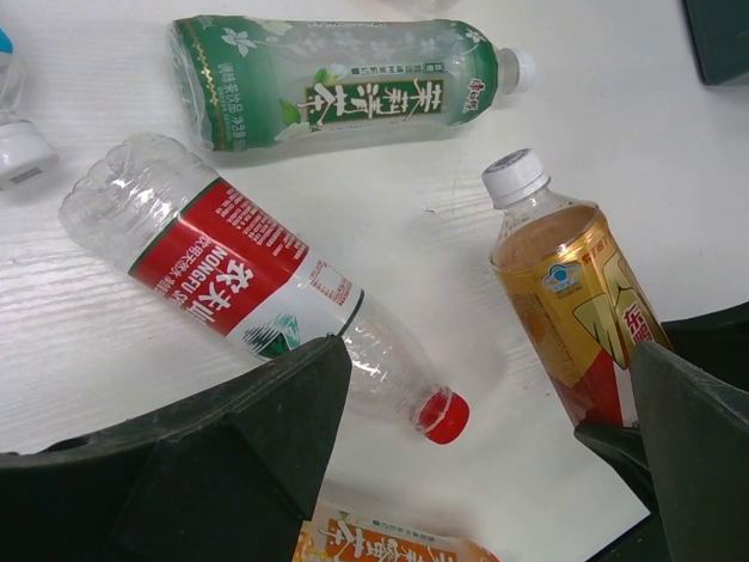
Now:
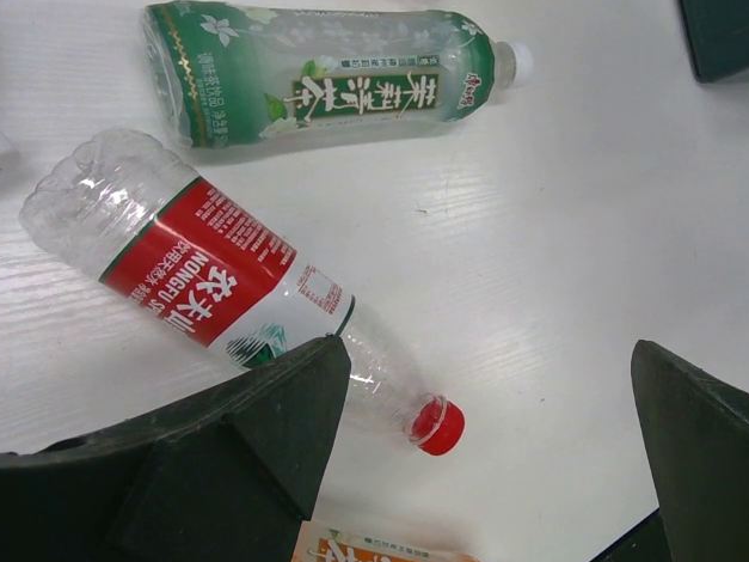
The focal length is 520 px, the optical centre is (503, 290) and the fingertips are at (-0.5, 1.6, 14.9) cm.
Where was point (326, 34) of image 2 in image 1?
[337, 43]
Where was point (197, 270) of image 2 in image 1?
[217, 264]
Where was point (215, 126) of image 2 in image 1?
[234, 130]
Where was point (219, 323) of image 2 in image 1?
[236, 313]
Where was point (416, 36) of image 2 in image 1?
[422, 44]
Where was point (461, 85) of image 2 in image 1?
[466, 90]
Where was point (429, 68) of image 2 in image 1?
[434, 74]
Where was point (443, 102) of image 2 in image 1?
[449, 106]
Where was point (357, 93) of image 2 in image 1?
[366, 99]
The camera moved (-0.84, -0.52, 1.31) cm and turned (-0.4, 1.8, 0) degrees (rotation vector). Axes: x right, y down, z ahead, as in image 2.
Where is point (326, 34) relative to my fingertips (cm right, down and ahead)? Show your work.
In image 1: (337, 43)
Lens distortion: small
With the camera's turn undone = (337, 43) rotated by (0.4, -1.8, 0) degrees = (318, 36)
Disparity in x = 318 - 326 = -8 px, too small to triangulate
Depth ≈ 25.4 cm
Right of the camera ≈ -8.8 cm
Down from the camera ≈ -12.6 cm
Offset = (right, down, depth) - fingertips = (-8.8, -12.6, 25.4) - (-0.5, 1.6, 14.9) = (-8.3, -14.2, 10.5) cm
If I closed now, would that point be between the fingertips? no
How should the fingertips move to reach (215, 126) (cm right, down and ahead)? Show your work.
In image 1: (234, 130)
Lens distortion: small
With the camera's turn undone = (234, 130) rotated by (0.4, -1.8, 0) degrees = (212, 123)
Disparity in x = 212 - 215 = -3 px, too small to triangulate
Depth ≈ 23.3 cm
Right of the camera ≈ -13.1 cm
Down from the camera ≈ -7.4 cm
Offset = (right, down, depth) - fingertips = (-13.1, -7.4, 23.3) - (-0.5, 1.6, 14.9) = (-12.6, -9.0, 8.4) cm
If I closed now, would that point be between the fingertips? no
